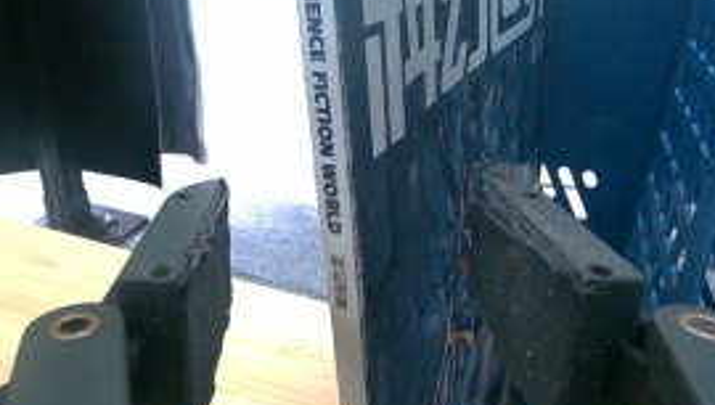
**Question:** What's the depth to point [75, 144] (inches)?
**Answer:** Looks like 57.3 inches.

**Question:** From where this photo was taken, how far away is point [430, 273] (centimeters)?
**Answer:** 12.8 centimeters.

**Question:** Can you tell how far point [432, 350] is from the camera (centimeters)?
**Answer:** Depth: 15.2 centimeters.

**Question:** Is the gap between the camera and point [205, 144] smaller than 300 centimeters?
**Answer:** Yes.

